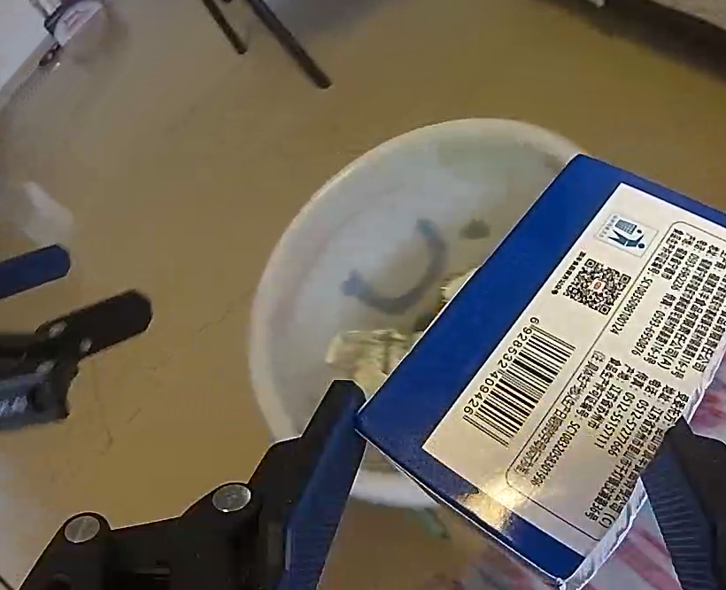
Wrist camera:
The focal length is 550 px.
Input: Which one is deeper in the image, the spot at (81,273) or the spot at (427,62)? Answer in a sentence.
Output: Looking at the spot at (427,62) and the spot at (81,273), the one further back is the spot at (81,273).
Input: I need to know if the spot at (137,127) is closer than 90 centimeters to the camera. Reply YES or NO.
Output: NO
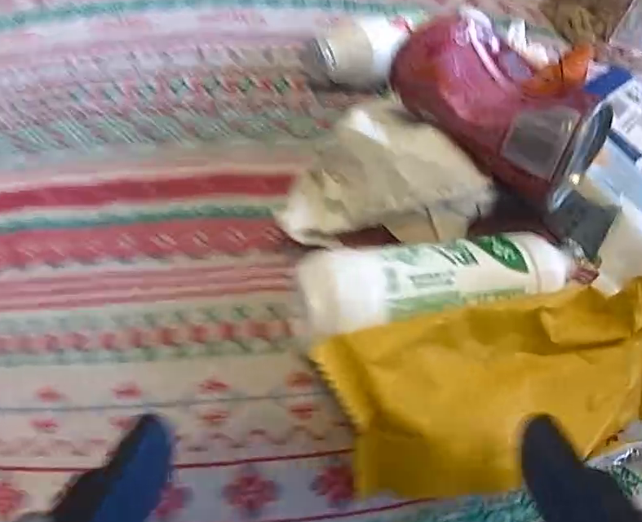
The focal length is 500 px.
Input: Which one is deeper in the image, the spot at (407,506) or the spot at (254,294)? Answer in a sentence.
Output: Looking at the spot at (254,294) and the spot at (407,506), the one further back is the spot at (254,294).
Input: I need to know if the spot at (259,495) is closer than 10 centimeters to the camera. Reply YES or NO.
Output: NO
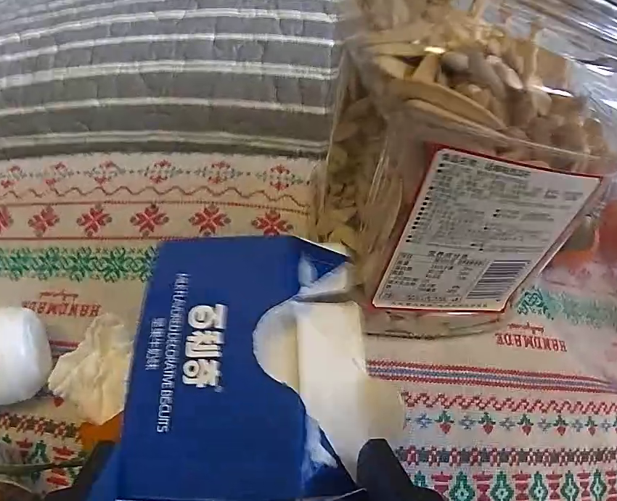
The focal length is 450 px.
Input: Which one is deeper in the image, the spot at (348,341) or the spot at (426,320)? Answer in a sentence.
Output: Looking at the spot at (426,320) and the spot at (348,341), the one further back is the spot at (426,320).
Input: I need to know if the spot at (12,414) is closer than 7 centimeters to the camera. Reply YES or NO.
Output: NO
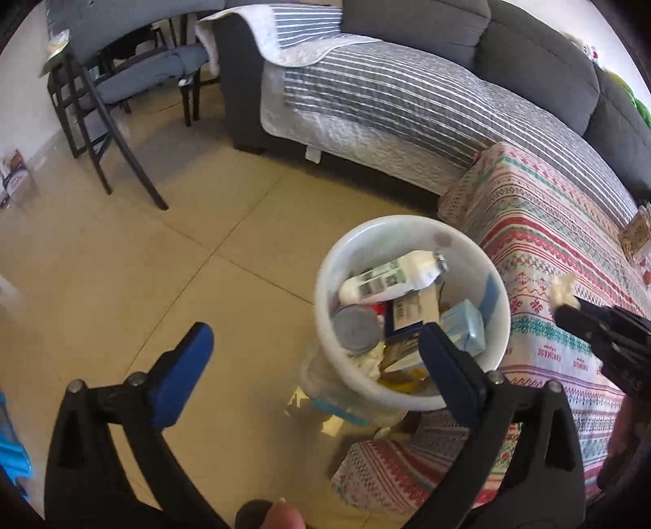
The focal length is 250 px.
Input: I need to know if the spot at (501,321) is closer than 10 centimeters to the camera. Reply YES or NO.
Output: NO
